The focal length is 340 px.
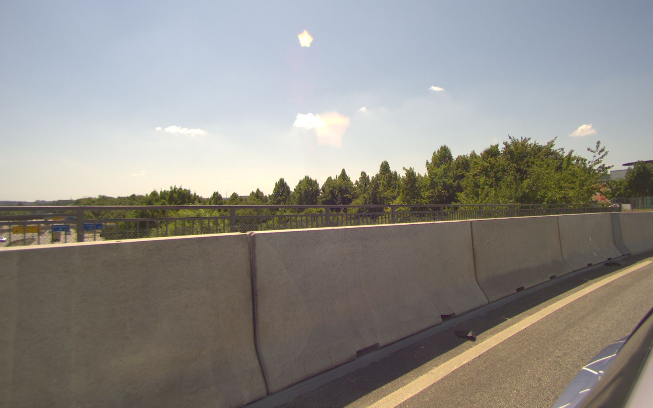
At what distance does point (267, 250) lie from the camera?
202ft

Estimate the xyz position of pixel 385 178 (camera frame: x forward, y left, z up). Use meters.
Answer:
(51.09, -9.54, 3.16)

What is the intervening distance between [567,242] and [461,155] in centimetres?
3810

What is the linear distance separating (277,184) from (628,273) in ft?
242

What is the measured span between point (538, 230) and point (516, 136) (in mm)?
27771

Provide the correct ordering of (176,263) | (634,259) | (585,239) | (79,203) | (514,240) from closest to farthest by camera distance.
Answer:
1. (79,203)
2. (514,240)
3. (585,239)
4. (634,259)
5. (176,263)

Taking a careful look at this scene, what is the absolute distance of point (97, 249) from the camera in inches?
176

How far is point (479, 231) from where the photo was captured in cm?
496

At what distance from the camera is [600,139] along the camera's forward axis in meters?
20.3

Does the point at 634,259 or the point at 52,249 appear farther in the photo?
the point at 634,259

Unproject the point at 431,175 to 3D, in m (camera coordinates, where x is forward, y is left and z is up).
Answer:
(39.36, -12.80, 2.75)

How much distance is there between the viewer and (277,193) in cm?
7880

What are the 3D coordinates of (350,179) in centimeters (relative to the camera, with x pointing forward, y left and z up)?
(6245, -531, 368)

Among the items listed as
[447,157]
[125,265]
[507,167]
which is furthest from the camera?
[125,265]

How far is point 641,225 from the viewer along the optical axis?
33.7 feet

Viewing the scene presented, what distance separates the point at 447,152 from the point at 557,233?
37.5m

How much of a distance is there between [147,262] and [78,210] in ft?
71.3

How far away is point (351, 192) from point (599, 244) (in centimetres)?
4993

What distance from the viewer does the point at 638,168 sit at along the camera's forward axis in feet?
182

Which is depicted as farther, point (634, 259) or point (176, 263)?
point (176, 263)

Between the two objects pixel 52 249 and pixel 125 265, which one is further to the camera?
pixel 125 265

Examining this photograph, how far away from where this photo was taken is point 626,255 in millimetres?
8785

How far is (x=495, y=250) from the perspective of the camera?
5.17 metres
